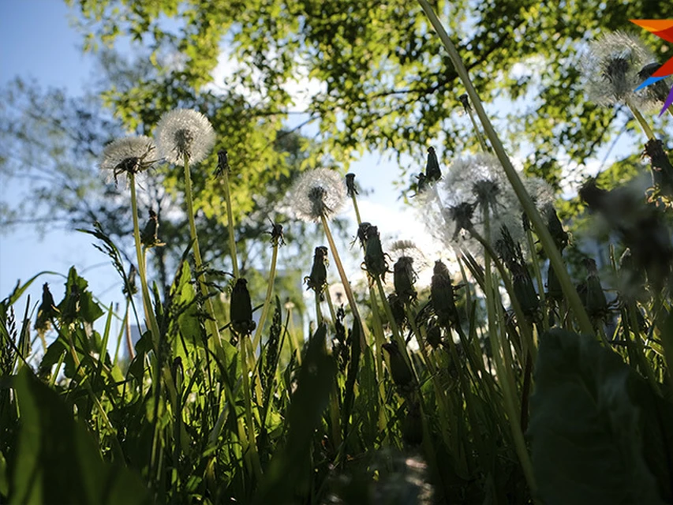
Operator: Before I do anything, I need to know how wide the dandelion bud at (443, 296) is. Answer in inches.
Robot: roughly 0.4 in
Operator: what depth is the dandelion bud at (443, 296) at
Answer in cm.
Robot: Roughly 45.0 cm from the viewpoint.
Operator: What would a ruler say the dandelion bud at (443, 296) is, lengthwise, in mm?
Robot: Somewhere around 31 mm.
